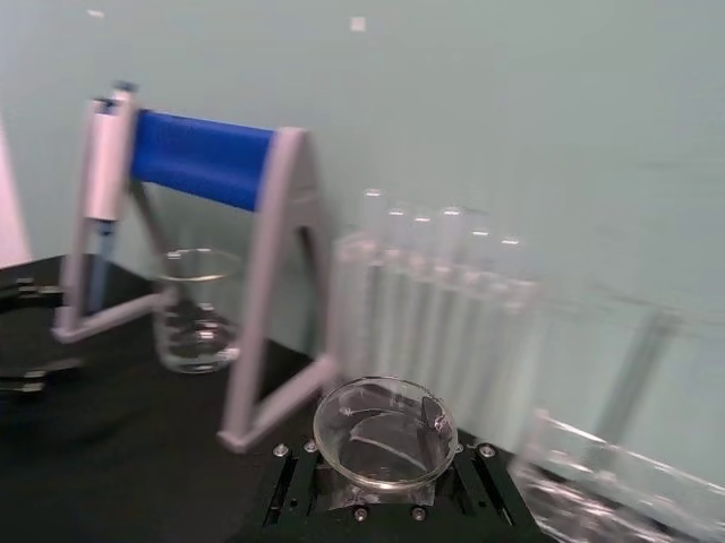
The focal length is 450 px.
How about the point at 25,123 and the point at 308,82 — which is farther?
the point at 25,123

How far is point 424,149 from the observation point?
1.247ft

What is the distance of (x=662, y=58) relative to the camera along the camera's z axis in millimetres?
274

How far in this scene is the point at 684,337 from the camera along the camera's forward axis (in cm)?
31.1

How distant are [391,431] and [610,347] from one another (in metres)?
0.262

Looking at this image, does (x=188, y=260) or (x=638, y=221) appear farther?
(x=188, y=260)

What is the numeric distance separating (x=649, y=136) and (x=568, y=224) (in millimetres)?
77

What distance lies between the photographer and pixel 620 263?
32.0 centimetres

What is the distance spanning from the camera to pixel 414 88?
37.0 centimetres

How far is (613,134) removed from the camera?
29.9 cm

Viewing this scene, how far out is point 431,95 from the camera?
363 mm

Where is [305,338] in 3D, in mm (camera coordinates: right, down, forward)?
(-65, 80, 534)

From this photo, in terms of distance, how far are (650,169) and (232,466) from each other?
389 mm

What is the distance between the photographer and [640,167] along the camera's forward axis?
296mm

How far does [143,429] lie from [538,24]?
0.460 meters

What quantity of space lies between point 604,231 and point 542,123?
0.090 metres

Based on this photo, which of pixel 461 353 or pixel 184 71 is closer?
pixel 461 353

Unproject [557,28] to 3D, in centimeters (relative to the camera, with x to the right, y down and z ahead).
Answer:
(13.4, -16.5, 30.0)

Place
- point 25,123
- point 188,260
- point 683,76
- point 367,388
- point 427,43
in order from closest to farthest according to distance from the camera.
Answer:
point 367,388 < point 683,76 < point 427,43 < point 188,260 < point 25,123

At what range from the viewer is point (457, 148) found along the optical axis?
0.364 meters

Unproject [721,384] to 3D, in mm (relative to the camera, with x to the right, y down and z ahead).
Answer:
(251, 78, 307)

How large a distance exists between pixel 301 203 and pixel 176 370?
0.251 m

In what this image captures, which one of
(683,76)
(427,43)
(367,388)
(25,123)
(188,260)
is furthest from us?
(25,123)
